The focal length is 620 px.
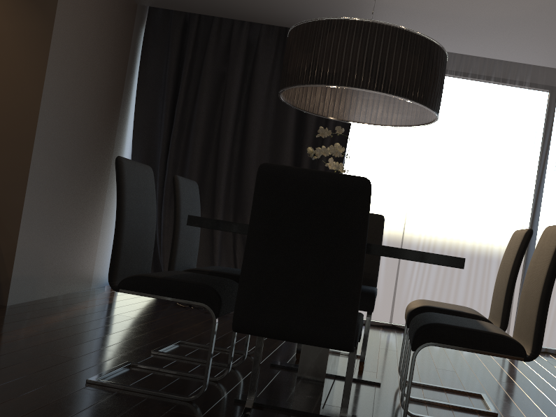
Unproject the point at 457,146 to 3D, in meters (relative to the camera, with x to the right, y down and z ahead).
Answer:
(1.68, -0.58, 5.65)

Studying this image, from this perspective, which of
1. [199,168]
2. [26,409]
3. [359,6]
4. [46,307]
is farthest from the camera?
[199,168]

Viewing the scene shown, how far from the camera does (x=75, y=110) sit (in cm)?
466

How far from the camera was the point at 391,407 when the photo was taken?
288cm

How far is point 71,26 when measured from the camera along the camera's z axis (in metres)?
4.42

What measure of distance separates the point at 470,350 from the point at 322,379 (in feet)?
2.07

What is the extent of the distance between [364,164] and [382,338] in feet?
5.40

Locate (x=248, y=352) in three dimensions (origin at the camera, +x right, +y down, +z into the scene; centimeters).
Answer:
(-17, 85, 362)

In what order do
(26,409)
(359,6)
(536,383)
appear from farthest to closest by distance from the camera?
1. (359,6)
2. (536,383)
3. (26,409)

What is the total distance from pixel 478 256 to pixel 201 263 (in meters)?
2.56

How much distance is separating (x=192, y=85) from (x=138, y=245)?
3.20 metres

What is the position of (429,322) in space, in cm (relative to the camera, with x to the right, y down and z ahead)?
(61, 46, 243)

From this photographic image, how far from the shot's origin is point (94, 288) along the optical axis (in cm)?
551

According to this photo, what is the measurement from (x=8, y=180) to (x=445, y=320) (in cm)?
301

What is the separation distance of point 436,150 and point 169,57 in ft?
8.44

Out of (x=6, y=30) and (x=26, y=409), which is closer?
(x=26, y=409)

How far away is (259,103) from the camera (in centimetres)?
561

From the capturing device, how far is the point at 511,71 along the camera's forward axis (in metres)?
5.63

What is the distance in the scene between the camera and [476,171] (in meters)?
5.66

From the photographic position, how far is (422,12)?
4486 mm

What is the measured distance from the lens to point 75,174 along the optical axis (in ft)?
15.8

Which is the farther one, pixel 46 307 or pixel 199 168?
pixel 199 168

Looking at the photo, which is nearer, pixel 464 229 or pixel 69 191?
pixel 69 191
